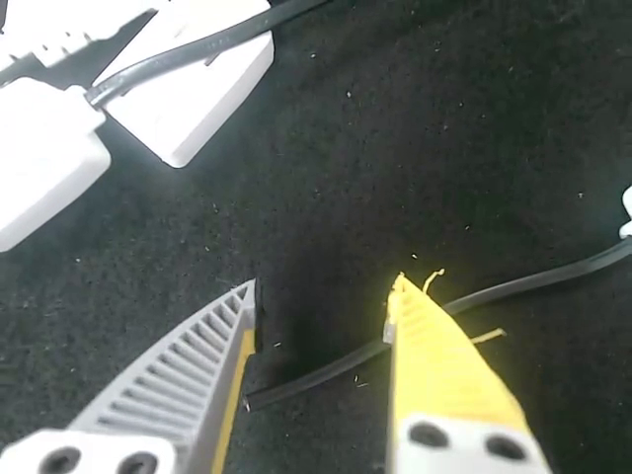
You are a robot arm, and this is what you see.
Q: What's the distance to the spot at <445, 293> from the camera position?
A: 14.9 cm
Q: How far does the camera sit from the spot at <502, 252>?
A: 15.0 cm
Q: The spot at <404, 173> is how far from the camera?
A: 15.1 cm
Q: The spot at <613, 273> is less than 30 cm from camera, true?
A: Yes
Q: For this image, determine the depth of the spot at <173, 255>.
A: 14.7 cm
Q: How much distance separates the camera from the spot at <216, 254>?
A: 14.7 cm
